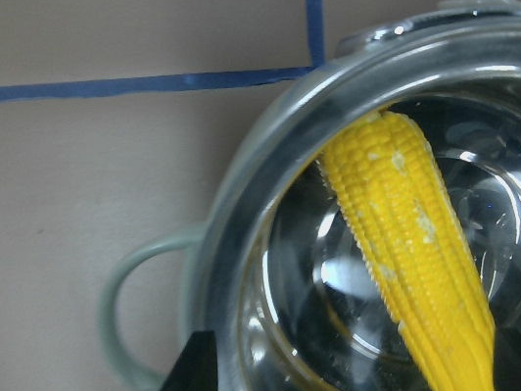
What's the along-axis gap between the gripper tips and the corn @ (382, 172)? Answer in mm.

About 67 mm.

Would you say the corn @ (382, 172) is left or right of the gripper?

Right.

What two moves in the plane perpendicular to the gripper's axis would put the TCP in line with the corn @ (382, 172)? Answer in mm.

Right 19 mm and up 52 mm.

